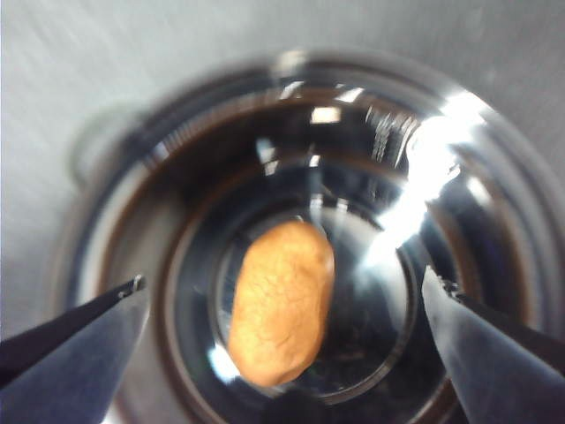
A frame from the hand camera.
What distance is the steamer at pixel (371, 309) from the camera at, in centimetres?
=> 26.8 cm.
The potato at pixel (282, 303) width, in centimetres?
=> 5.0 cm.
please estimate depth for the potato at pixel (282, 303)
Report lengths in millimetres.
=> 198 mm.
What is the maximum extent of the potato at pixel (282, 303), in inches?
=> 3.5 in.
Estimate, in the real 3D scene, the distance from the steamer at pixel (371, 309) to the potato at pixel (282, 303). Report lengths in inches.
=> 3.7 in.
